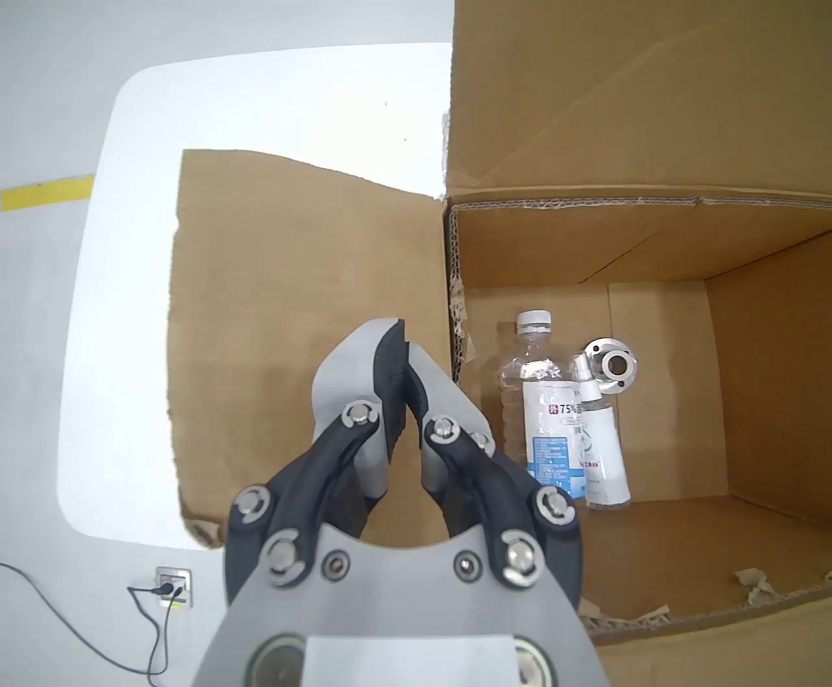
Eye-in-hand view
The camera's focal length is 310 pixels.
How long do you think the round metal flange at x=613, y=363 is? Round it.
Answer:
6cm
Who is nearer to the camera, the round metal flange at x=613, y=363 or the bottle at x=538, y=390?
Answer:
the bottle
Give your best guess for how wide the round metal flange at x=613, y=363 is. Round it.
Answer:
4cm
